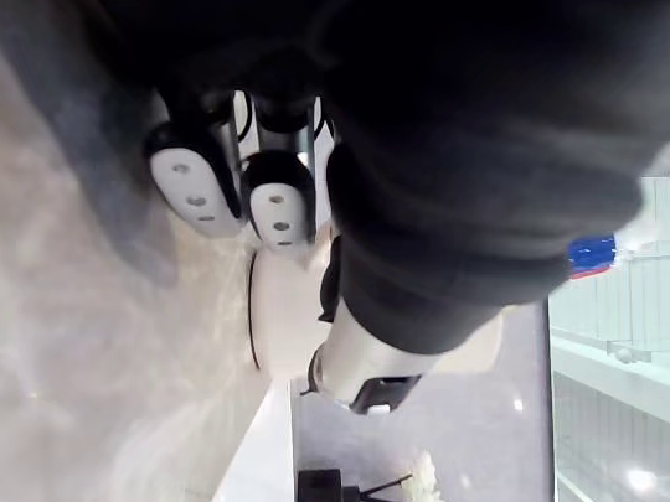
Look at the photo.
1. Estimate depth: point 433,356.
8.6 cm
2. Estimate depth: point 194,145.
9.9 cm
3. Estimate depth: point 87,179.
8.9 cm
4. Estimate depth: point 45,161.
7.8 cm
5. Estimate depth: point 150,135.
10.0 cm
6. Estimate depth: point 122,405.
8.9 cm
